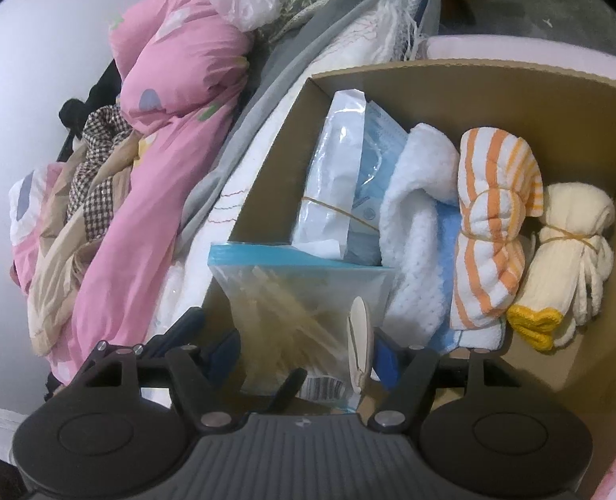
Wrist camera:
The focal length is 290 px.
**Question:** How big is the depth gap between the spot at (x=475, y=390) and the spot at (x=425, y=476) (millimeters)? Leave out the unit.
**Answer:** 24

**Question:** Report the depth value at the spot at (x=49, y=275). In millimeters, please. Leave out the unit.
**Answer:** 349

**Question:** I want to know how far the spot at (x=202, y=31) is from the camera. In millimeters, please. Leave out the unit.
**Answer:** 365

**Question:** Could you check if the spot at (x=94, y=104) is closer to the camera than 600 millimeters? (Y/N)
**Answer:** N

